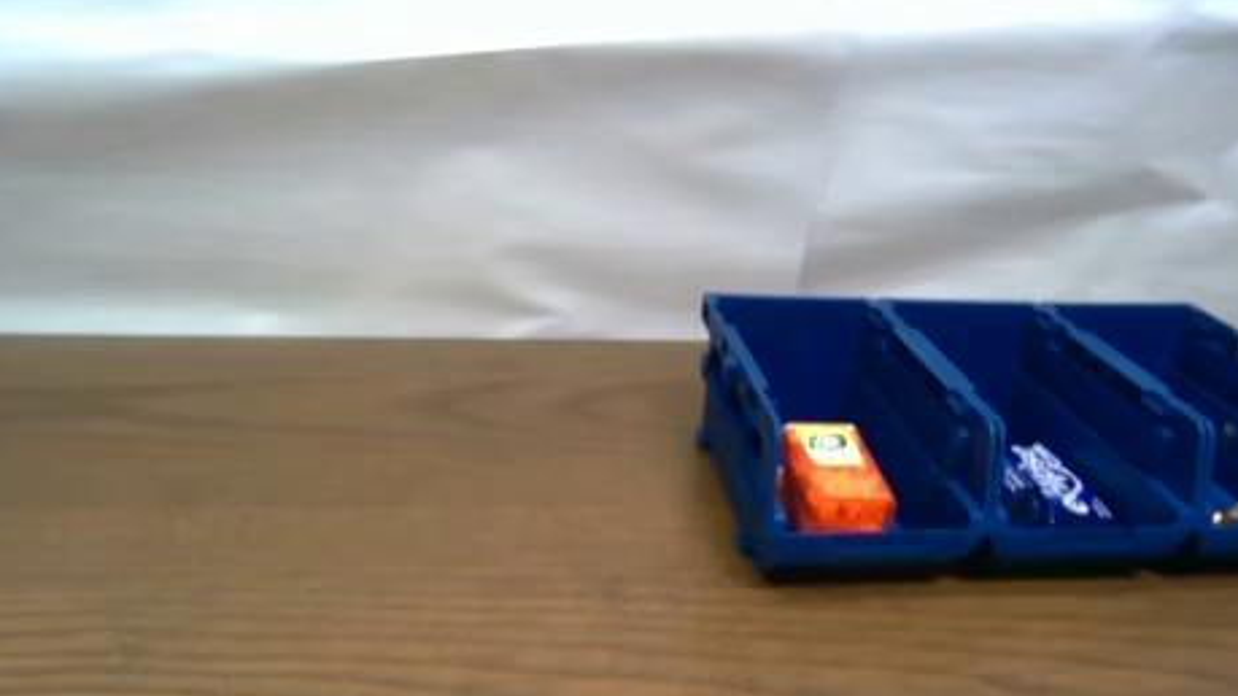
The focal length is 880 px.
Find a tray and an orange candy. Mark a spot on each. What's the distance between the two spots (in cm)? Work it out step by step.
Tray: at (867, 548), depth ≈ 38.5 cm
Orange candy: at (837, 476), depth ≈ 39.8 cm
Difference in the image plane ≈ 3.3 cm
Depth difference = 39.8 - 38.5 = 1.3 cm
Distance = sqrt(difference in the image plane^2 + depth difference^2) = sqrt(3.3^2 + 1.3^2) = 3.5 cm
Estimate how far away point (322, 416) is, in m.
0.515
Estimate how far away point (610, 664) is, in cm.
35.4
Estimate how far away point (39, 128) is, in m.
0.525
